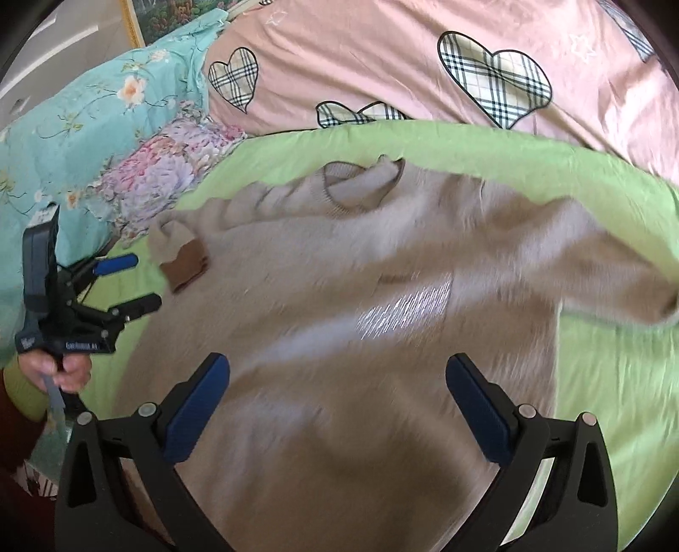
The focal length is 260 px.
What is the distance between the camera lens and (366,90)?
0.445 metres

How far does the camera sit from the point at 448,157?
39.2cm

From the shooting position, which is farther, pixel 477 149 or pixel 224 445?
pixel 477 149

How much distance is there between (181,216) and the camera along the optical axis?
0.473 meters

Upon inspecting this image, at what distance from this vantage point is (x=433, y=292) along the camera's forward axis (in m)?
0.233

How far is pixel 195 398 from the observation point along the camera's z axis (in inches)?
2.81

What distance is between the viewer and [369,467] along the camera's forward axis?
0.154 m

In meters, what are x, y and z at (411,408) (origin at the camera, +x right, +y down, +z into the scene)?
(0.053, 0.094, 0.177)

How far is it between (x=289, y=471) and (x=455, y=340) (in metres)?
0.174

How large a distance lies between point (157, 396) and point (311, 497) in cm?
22.0

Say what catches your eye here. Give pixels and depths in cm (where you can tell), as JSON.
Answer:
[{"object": "brown cuff", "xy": [186, 268], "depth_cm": 34.2}, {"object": "green sheet", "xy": [594, 382]}, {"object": "flowered cloth", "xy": [169, 170], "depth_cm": 51.2}, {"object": "teal floral quilt", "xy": [85, 128]}, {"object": "sweater", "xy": [360, 297], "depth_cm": 24.9}]

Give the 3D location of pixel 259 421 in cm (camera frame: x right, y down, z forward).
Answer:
(-7.0, 12.1, 19.9)

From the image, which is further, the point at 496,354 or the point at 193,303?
the point at 193,303

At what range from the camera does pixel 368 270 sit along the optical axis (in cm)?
28.0

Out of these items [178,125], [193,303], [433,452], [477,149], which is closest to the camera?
[433,452]

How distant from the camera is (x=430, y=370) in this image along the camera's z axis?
194 millimetres

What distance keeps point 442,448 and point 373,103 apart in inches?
23.47

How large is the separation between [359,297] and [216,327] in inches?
6.54
